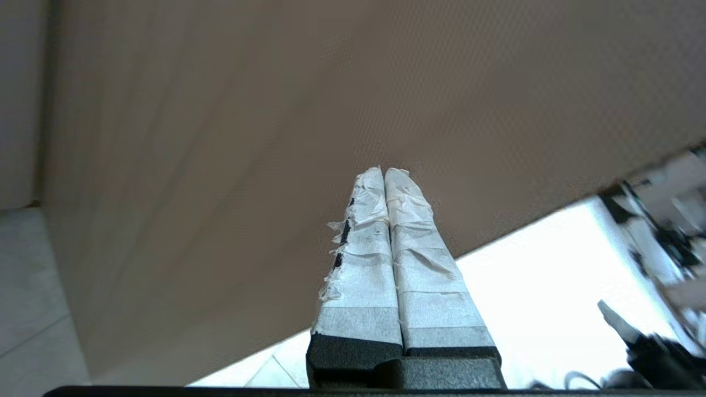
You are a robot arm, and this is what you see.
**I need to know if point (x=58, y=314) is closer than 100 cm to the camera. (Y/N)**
Y

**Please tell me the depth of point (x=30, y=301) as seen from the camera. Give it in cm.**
Looks like 63.3 cm.

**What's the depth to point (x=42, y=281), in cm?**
About 65.7 cm from the camera.

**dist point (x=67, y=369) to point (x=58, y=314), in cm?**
It comes to 10.0 cm.

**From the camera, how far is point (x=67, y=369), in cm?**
It's roughly 62.1 cm from the lens.

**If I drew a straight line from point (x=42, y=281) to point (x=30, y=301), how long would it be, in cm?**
About 3.8 cm apart.

